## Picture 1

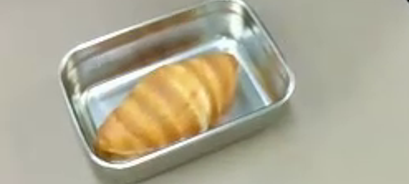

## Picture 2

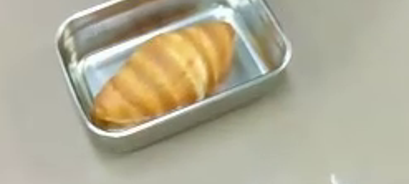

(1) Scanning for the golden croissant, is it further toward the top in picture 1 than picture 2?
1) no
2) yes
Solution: 1
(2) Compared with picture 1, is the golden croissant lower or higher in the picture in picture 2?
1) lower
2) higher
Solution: 2
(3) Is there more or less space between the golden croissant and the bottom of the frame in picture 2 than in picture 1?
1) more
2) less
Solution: 1
